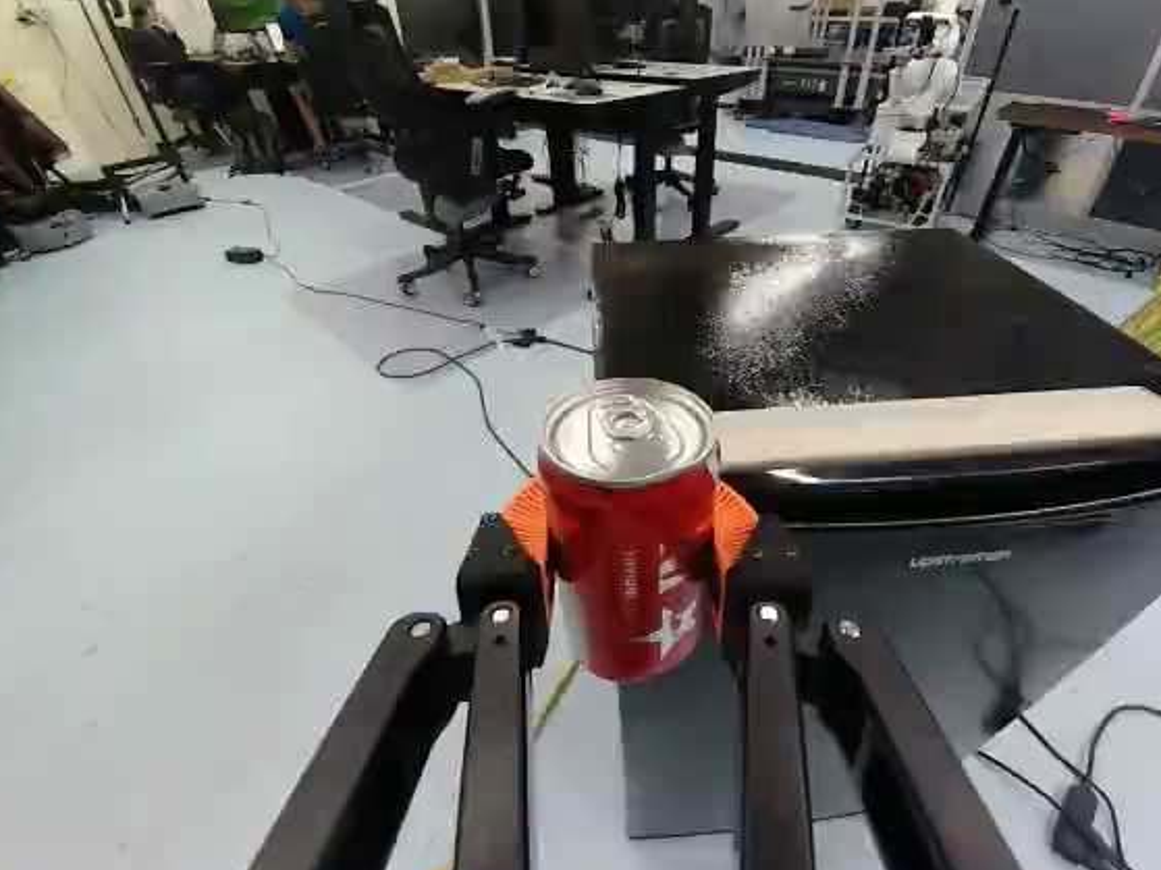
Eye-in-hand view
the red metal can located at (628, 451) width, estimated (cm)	5
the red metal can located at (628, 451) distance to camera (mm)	154
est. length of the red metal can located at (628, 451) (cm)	12
